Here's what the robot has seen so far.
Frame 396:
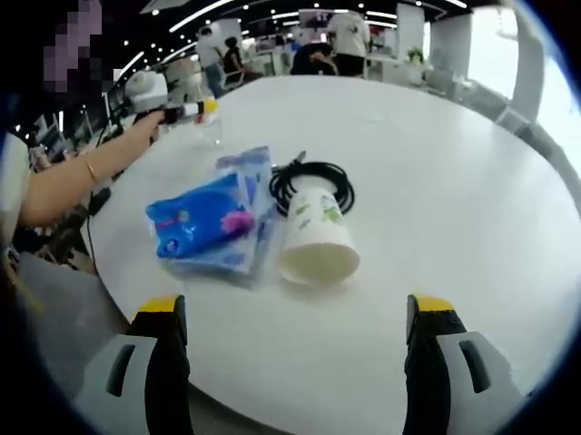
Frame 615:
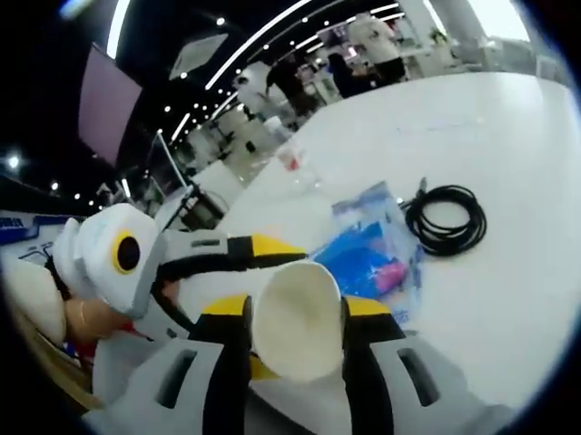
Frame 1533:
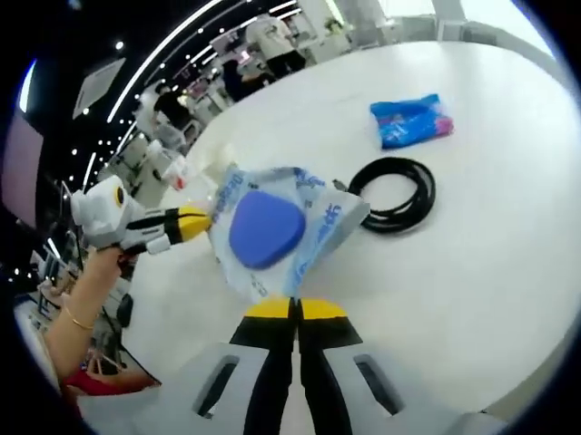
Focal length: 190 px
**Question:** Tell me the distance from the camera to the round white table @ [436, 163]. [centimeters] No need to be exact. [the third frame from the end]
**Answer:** About 29 centimetres

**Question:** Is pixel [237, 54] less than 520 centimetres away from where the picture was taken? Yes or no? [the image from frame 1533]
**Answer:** Yes

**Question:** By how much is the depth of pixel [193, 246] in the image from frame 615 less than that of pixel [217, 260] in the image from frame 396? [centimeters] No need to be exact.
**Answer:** 4 centimetres

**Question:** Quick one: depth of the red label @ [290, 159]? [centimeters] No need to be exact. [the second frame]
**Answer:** About 37 centimetres

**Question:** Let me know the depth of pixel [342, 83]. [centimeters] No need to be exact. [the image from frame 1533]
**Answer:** About 45 centimetres

